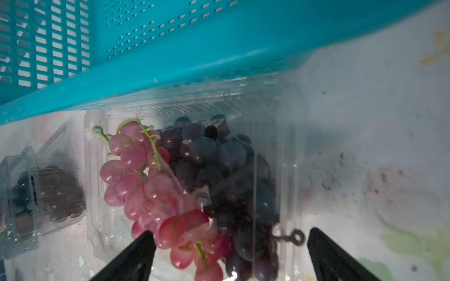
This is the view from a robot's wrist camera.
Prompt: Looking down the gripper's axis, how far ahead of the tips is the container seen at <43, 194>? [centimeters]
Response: Approx. 12.2 cm.

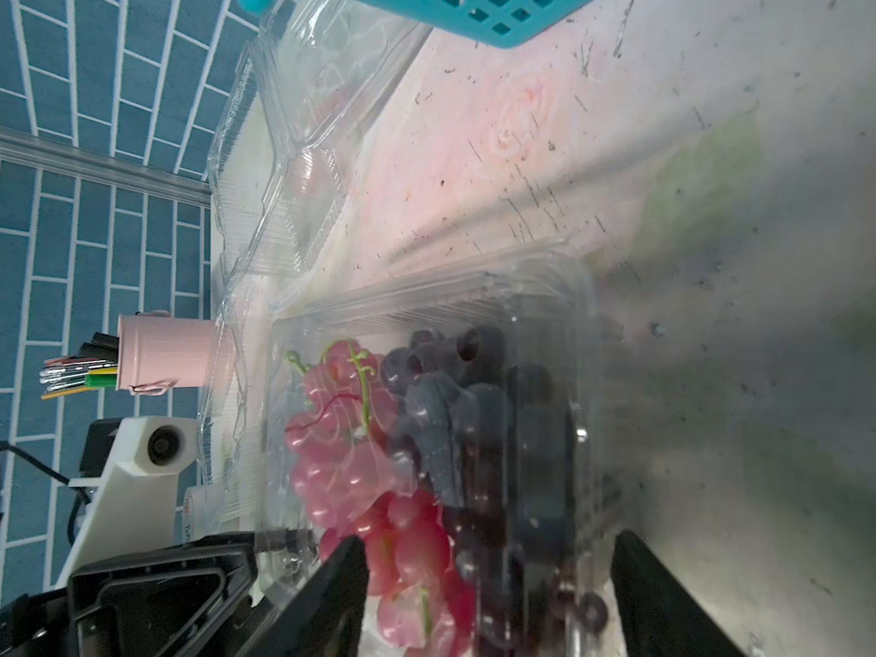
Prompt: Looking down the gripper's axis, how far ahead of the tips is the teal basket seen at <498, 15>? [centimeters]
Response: Approx. 12.7 cm.

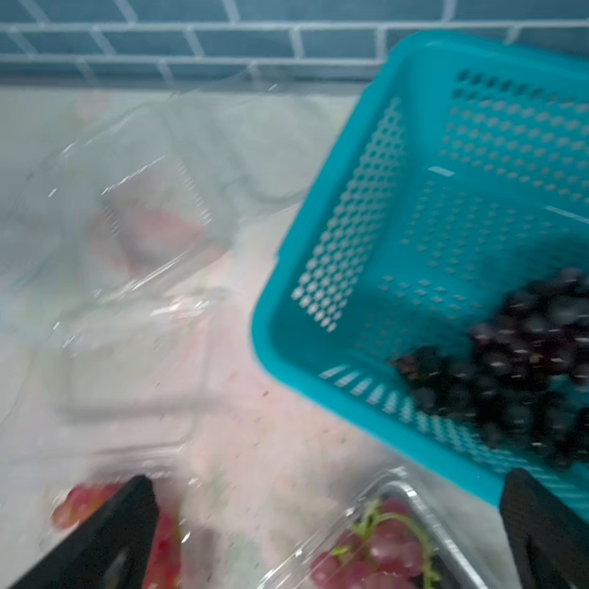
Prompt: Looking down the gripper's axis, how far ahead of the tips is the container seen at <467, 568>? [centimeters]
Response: Approx. 7.8 cm.

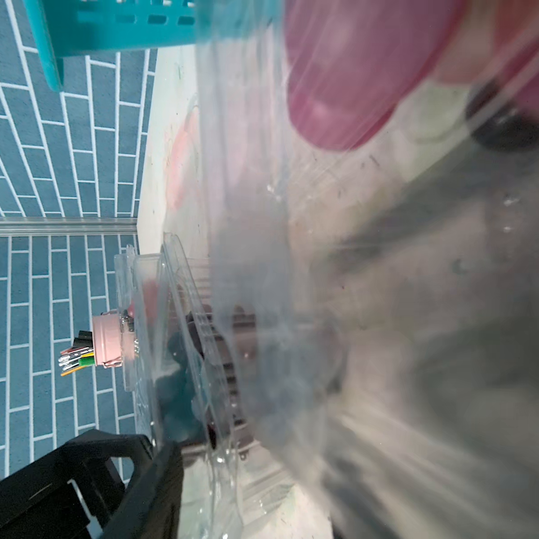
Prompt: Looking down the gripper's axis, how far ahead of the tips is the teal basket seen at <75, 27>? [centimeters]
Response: Approx. 12.4 cm.

